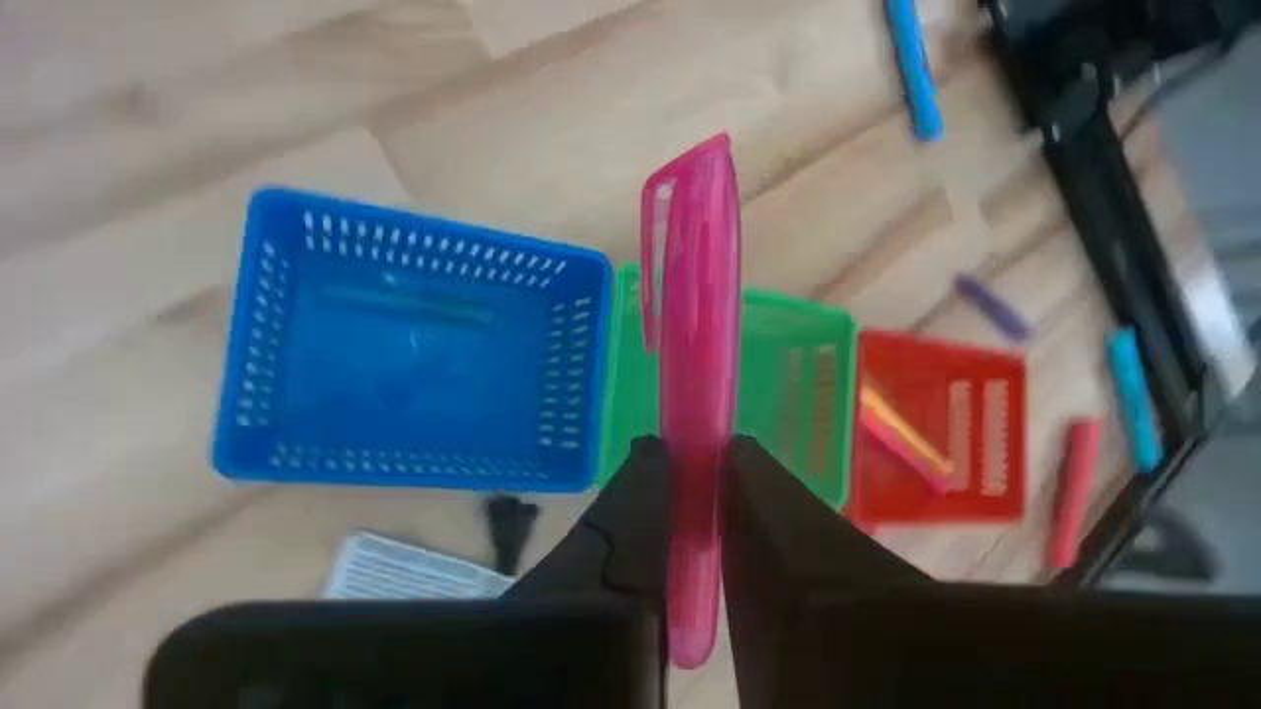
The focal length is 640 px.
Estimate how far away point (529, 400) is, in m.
0.343
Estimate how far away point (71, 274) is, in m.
0.267
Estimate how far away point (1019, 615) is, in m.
0.035
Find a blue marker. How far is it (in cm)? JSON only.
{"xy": [1124, 343], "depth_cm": 55.1}
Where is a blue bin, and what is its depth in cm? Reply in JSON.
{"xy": [414, 377], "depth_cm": 32.0}
